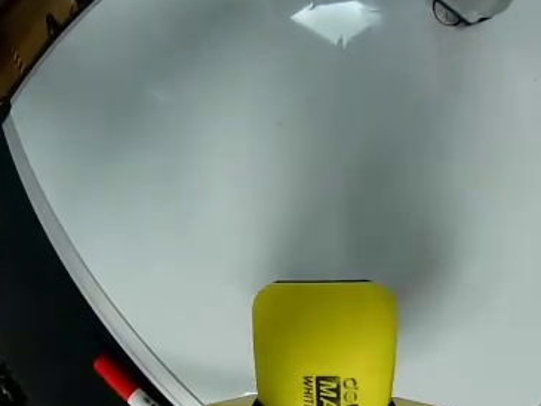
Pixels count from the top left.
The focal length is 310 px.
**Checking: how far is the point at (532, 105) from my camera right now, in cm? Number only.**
16.5

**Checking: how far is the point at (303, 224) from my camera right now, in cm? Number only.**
17.5

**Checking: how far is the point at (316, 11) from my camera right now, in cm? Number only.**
20.8

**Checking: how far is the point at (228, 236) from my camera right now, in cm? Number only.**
18.2

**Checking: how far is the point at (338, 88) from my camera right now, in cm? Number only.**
19.0

